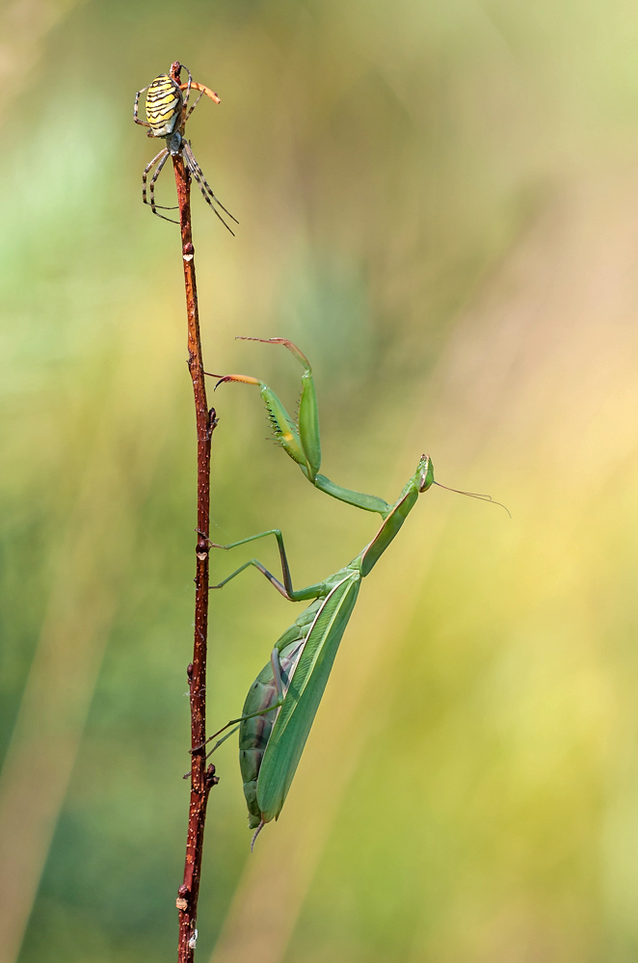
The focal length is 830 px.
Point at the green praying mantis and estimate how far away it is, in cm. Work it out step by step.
Location: (318, 623)
Endpoints: (252, 842), (306, 361)
Apparent span = √((306 - 252)² + (842 - 361)²) = 484 px
Real span ≈ 8.2 cm
Depth = focal length × real span / apparent span = 830 × 8.2 / 484 = 14.1 cm
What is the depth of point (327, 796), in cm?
20.2
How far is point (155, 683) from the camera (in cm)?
20.0
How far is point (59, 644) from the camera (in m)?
0.195
